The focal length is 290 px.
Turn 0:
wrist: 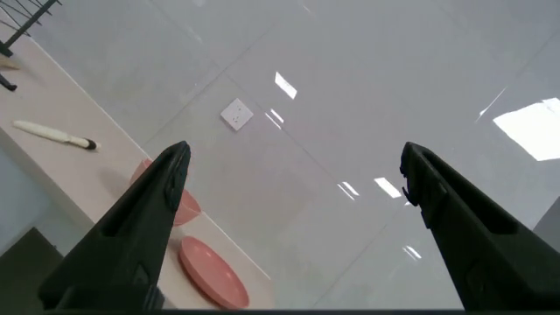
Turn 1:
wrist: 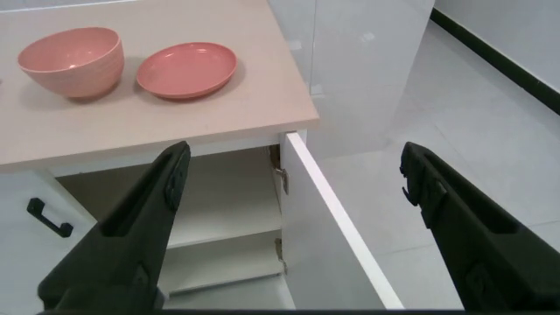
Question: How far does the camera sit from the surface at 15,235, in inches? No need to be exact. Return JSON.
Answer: {"estimate_in": 21}

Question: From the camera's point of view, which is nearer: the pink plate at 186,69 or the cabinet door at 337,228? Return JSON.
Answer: {"estimate": "cabinet door"}

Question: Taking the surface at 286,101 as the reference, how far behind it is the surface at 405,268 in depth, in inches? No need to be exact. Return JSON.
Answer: {"estimate_in": 23}

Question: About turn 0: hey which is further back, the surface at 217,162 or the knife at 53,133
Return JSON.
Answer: {"estimate": "surface at 217,162"}

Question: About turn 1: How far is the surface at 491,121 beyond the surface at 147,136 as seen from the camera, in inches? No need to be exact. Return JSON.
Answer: {"estimate_in": 43}

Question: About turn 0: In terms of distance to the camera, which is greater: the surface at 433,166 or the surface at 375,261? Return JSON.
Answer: {"estimate": "surface at 375,261"}

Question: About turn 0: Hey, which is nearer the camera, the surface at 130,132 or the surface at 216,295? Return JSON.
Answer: {"estimate": "surface at 216,295"}

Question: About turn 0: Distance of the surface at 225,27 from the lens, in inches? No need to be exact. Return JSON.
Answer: {"estimate_in": 40}

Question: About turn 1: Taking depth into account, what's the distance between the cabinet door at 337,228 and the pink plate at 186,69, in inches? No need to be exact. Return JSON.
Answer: {"estimate_in": 15}

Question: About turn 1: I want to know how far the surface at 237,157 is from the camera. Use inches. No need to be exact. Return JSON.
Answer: {"estimate_in": 33}

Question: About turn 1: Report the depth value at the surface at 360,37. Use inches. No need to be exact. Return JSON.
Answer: {"estimate_in": 39}

